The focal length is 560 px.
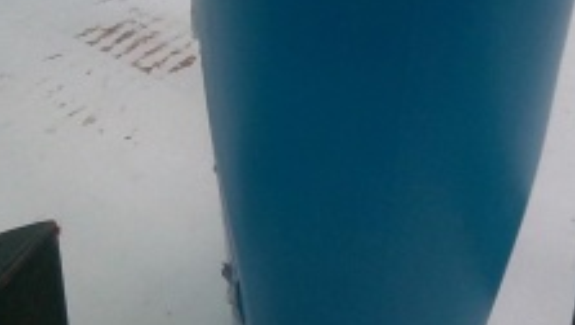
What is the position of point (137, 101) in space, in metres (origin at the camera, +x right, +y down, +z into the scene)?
(-0.078, -0.031, 0.293)

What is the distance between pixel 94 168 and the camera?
256mm

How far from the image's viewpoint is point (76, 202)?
0.240 meters

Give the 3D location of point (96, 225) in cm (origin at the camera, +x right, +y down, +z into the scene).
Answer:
(-8.0, 2.6, 23.0)

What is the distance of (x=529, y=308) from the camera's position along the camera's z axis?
0.192m

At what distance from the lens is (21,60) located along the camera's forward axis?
1.084 feet

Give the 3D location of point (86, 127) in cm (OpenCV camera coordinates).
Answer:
(-10.1, -1.7, 27.9)

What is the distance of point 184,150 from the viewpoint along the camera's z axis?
0.862 feet

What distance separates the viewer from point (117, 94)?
0.299 meters

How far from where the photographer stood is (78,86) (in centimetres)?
30.6

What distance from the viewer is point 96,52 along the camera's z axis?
1.084 ft

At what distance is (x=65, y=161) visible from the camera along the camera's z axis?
0.261 metres
